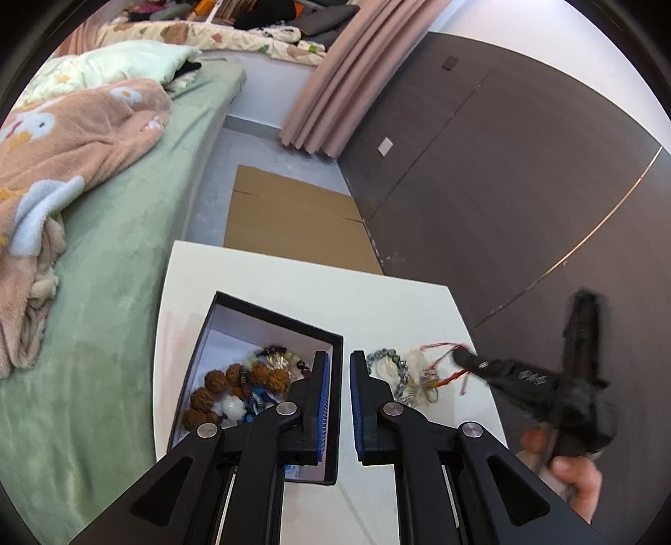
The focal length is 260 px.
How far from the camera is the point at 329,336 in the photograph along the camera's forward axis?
0.671 feet

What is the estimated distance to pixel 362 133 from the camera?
1.444 m

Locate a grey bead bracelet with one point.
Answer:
(392, 354)

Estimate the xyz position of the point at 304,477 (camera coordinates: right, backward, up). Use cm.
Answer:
(-2.1, -13.1, -11.7)

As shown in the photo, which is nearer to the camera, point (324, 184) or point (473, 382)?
point (473, 382)

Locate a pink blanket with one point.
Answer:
[63,147]

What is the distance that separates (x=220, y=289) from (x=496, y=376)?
269mm

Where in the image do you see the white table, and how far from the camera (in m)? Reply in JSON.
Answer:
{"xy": [294, 268], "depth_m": 0.304}

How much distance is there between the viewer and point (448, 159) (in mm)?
881

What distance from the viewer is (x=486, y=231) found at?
0.740 meters

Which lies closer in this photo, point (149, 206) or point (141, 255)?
point (141, 255)

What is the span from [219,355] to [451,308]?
1.253 feet

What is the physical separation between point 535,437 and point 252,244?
0.942 metres

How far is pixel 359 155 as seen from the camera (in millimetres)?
1451

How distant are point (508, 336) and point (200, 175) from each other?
39.29 inches

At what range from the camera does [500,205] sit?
693mm

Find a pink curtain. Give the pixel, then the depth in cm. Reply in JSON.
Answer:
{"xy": [336, 84], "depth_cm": 110.4}

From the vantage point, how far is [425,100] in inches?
38.67

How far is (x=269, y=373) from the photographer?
19.3 cm

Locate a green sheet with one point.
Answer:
[105, 294]

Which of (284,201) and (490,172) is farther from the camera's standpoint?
(284,201)

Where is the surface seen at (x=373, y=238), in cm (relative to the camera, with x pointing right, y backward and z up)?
(17.7, -126.6, 26.3)

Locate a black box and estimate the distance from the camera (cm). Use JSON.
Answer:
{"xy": [269, 312], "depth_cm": 18.8}
